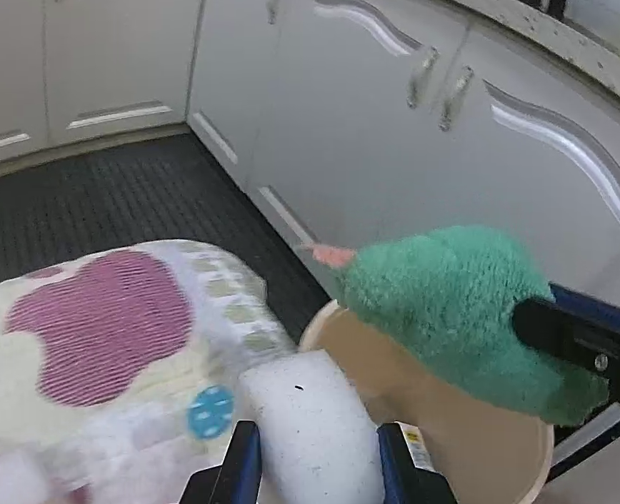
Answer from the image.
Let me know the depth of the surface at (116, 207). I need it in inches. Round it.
43 in
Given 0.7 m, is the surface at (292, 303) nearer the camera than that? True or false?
false
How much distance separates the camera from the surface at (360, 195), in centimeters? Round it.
81 cm
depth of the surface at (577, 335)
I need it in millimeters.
125 mm
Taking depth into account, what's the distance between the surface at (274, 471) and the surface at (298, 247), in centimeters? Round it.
92 cm
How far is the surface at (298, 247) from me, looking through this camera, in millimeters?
1013 mm
